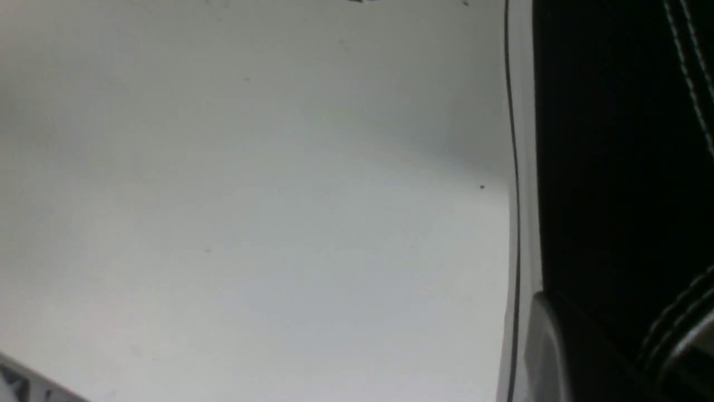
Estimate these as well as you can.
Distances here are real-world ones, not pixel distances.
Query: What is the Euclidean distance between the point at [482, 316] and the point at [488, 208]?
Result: I'd say 7.7 centimetres.
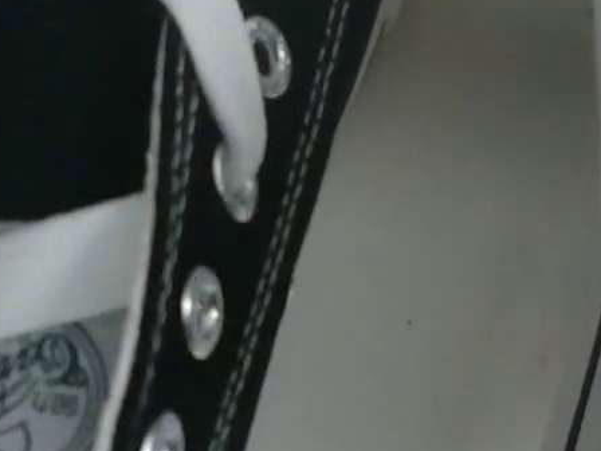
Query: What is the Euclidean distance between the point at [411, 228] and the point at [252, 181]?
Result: I'd say 7.5 centimetres.
